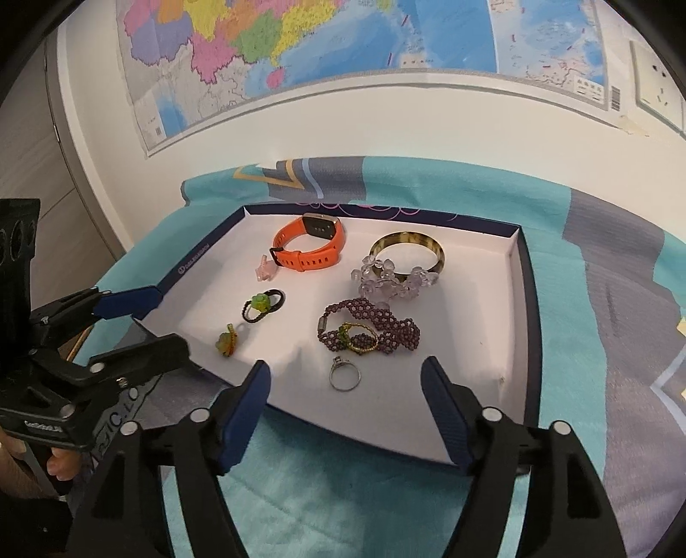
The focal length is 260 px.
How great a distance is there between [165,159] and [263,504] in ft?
2.313

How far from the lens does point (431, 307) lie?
0.571ft

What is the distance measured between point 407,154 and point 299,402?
28.7 cm

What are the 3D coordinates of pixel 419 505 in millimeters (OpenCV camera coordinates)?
(36, 100, 93)

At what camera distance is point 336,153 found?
0.316 meters

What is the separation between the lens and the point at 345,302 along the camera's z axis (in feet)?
0.583

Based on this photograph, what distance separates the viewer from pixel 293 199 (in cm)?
37.5

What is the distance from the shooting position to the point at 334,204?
24.2 cm

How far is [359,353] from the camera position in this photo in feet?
0.519

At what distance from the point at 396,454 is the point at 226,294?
19.3 cm

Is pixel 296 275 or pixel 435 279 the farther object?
pixel 296 275

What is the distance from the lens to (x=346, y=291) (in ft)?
0.652

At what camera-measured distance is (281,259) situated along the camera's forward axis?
0.222 metres

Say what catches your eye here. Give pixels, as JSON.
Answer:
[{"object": "clear flower bracelet", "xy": [390, 279]}, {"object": "tortoiseshell bangle", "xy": [407, 249]}, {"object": "map", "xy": [343, 52]}, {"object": "purple beaded bracelet", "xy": [369, 322]}, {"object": "thin silver ring", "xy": [344, 378]}]

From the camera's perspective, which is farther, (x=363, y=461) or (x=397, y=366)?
(x=397, y=366)

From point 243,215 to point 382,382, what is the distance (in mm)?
252

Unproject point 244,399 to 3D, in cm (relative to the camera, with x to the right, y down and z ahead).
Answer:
(-3.4, 3.5, 8.1)

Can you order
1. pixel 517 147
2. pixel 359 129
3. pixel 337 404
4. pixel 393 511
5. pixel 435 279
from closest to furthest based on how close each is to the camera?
pixel 393 511 < pixel 337 404 < pixel 435 279 < pixel 517 147 < pixel 359 129
